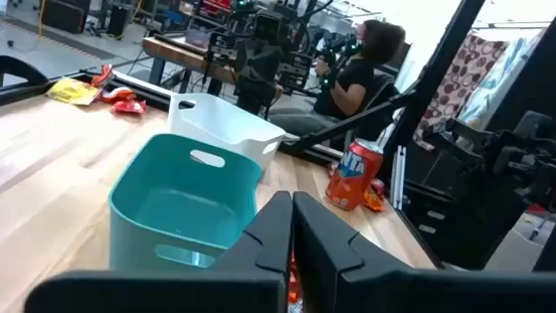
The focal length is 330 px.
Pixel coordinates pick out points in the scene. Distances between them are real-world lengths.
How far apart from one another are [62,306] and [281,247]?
0.041 meters

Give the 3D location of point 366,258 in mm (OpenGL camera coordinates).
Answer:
(17, -20, -65)

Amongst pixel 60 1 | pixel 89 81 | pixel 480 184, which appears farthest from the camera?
pixel 60 1

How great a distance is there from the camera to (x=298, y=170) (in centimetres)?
70.0

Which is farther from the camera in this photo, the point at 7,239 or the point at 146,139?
the point at 146,139

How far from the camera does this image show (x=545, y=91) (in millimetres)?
1947

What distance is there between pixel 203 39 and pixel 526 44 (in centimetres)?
246.0

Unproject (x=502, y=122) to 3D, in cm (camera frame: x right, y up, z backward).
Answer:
(138.5, 21.2, -205.6)

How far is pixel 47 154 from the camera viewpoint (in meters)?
0.411

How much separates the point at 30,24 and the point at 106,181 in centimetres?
540.1

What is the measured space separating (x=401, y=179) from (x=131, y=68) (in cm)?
421.9

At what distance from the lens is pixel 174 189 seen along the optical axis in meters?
0.414

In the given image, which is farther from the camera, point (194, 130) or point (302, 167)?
point (302, 167)

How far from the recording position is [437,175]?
2.648m

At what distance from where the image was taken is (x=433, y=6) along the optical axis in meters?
4.566

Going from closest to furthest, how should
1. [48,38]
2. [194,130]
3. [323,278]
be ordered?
[323,278] < [194,130] < [48,38]

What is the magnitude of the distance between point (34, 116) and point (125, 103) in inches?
6.96

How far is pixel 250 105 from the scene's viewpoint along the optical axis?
73.4 centimetres

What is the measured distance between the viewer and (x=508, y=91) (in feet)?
6.597

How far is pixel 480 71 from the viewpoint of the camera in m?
3.096

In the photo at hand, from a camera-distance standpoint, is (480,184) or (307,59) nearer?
(307,59)

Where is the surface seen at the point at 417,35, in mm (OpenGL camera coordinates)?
(1996, 1729, -4702)

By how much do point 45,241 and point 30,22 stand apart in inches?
220.79
